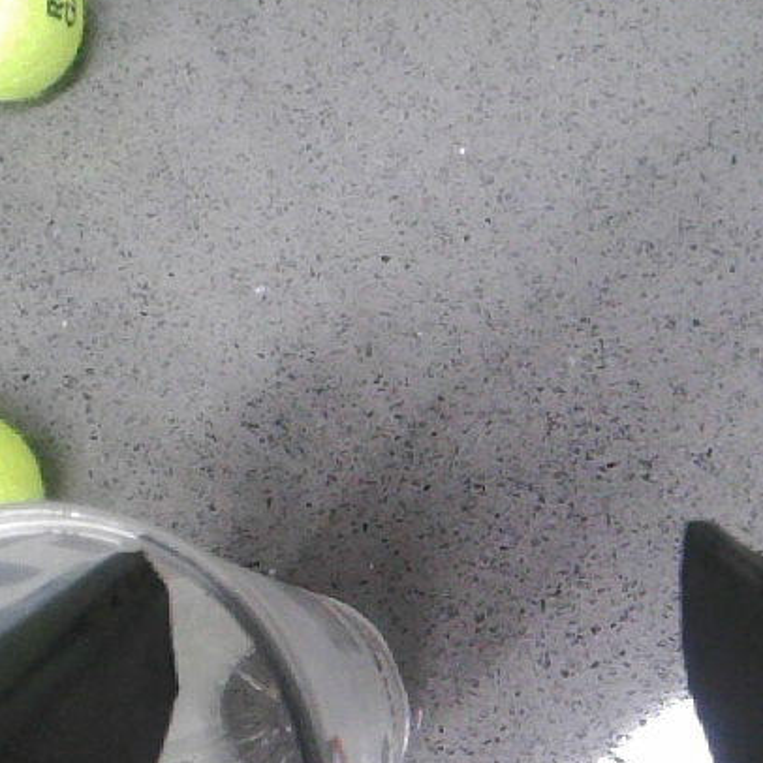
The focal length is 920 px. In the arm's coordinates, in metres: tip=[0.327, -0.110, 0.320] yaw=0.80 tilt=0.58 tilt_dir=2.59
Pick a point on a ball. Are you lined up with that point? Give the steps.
Ball: pixel (2, 44)
Spot straight below the gripper: (478, 622)
Gap right in the picture ≈ -0.162 m
Gap up in the picture ≈ 0.186 m
Picture right, in the arm's axes = (cos(yaw), sin(yaw)) = (cos(0.80), sin(0.80)) = (0.697, 0.717)
Picture up, in the arm's axes = (-sin(yaw), cos(yaw)) = (-0.717, 0.697)
Move = gap right × picture right + gap up × picture up = -0.162 × (0.697, 0.717) + 0.186 × (-0.717, 0.697) = (-0.246, 0.013) m
New position = tip + move = (0.327, -0.110) + (-0.246, 0.013) = (0.081, -0.097) m
Length of the move = √((-0.246)² + 0.013²) = 0.246 m
Lined up (within 0.02 m)? 0.246 ≥ 0.02, so no
